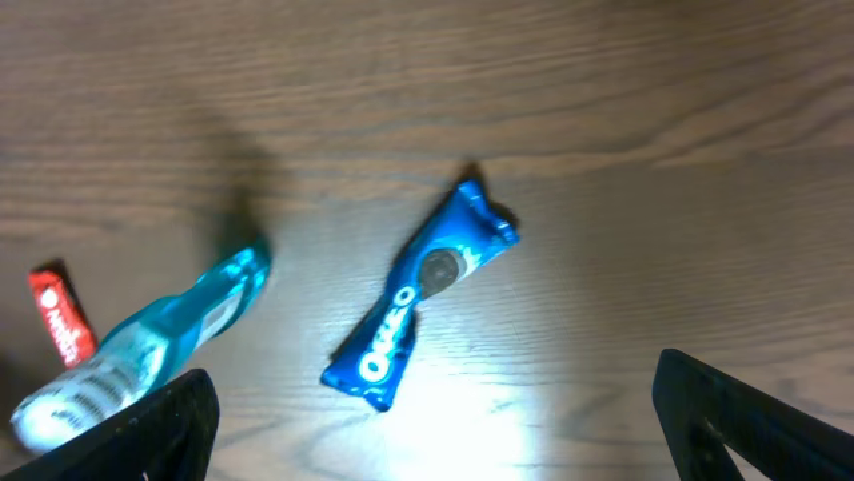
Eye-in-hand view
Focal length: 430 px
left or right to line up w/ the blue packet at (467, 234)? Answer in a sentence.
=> The side of the gripper that the blue packet at (467, 234) is on is the right.
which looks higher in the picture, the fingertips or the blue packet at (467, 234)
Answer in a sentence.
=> The blue packet at (467, 234) is higher in the picture.
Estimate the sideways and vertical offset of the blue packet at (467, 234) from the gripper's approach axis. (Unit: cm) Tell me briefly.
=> The gripper should go 2.9cm right and 5.1cm down.
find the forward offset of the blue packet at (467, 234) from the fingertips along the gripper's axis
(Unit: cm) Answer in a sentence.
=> Depth-wise, along the approach, the blue packet at (467, 234) lies in front of the fingers by 20.3cm.
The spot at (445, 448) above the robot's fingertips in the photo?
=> No.
